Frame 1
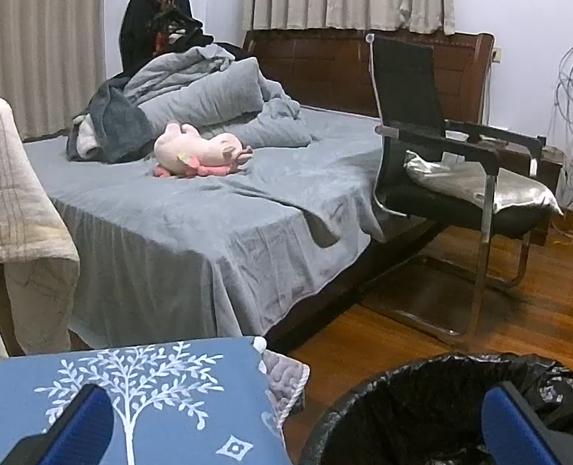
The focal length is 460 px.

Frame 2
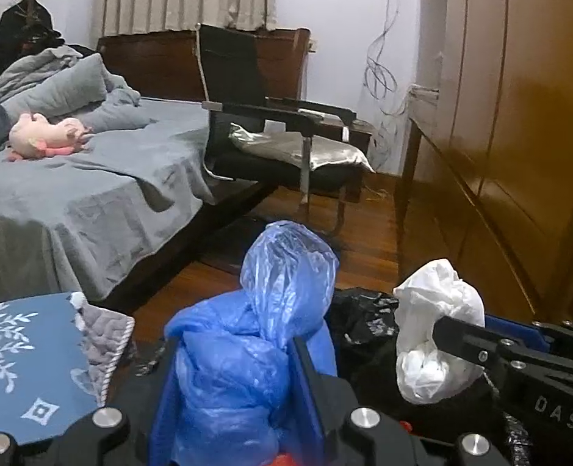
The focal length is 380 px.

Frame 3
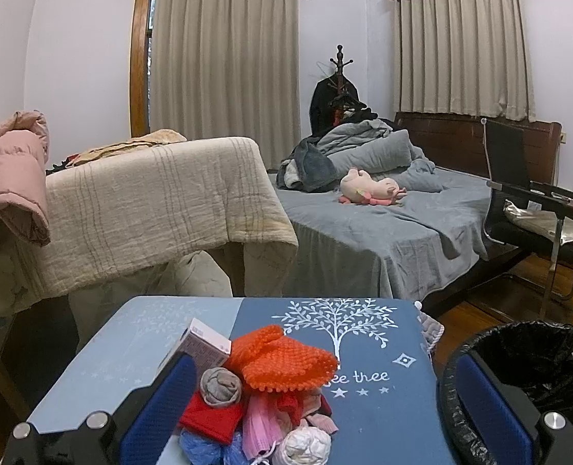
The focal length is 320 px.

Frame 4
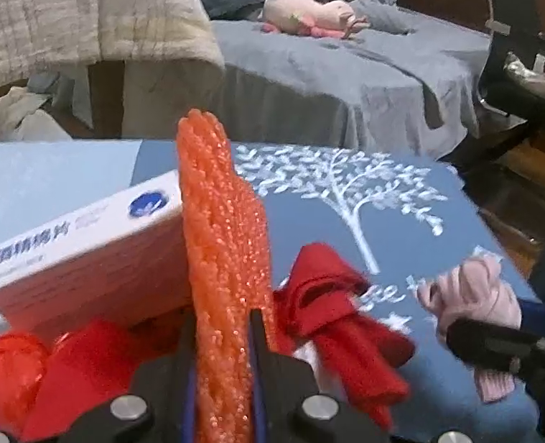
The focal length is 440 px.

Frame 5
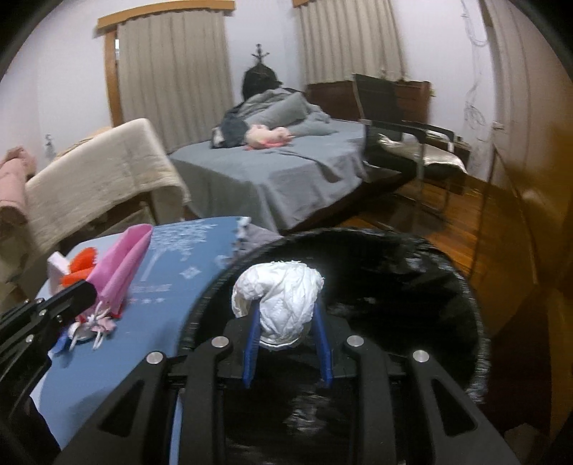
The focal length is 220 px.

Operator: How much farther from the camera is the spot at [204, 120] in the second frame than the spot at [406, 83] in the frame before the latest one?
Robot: 0.82m
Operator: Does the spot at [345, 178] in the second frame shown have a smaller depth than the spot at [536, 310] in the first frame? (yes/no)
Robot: yes
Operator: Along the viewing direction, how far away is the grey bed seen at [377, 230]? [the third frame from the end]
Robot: ~1.05m
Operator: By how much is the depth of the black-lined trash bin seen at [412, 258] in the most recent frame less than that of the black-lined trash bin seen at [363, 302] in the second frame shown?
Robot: 0.12m
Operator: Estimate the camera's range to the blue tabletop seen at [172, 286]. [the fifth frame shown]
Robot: ~0.30m
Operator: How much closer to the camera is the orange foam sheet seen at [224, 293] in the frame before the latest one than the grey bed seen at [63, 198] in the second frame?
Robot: 0.67m
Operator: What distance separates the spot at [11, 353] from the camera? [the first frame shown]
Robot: ~0.77m
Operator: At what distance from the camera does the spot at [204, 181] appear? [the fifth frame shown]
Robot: ~1.25m
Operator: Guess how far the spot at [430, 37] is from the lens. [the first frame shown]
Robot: ~2.45m
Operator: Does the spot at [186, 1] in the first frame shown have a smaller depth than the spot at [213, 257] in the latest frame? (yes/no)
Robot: no
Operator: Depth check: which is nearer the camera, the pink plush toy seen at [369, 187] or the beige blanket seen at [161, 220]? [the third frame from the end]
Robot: the beige blanket
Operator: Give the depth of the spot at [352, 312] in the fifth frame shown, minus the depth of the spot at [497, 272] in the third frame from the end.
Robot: -1.21m
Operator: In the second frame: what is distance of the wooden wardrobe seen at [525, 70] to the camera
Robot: ~0.44m
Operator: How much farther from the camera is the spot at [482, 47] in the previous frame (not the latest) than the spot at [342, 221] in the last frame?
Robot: 0.29m
